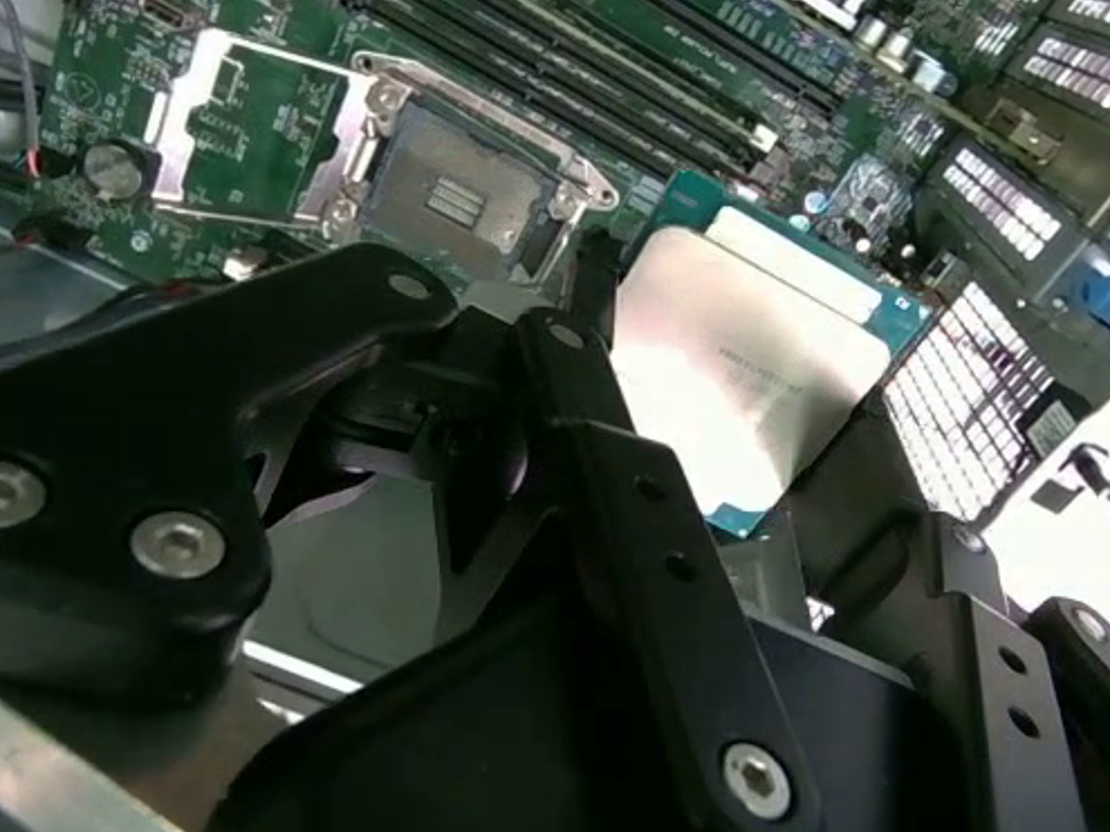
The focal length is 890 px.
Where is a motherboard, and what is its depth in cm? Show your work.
Position in the image: (463, 75)
Opposite edges: (48, 85), (954, 85)
Span in the image = 954 - 48 = 906 px
True span ≈ 31.4 cm
Depth = focal length · true span / span in the image = 890 · 31.4 / 906 = 30.8 cm
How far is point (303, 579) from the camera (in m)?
0.266
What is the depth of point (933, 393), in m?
0.285
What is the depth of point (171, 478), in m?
0.071
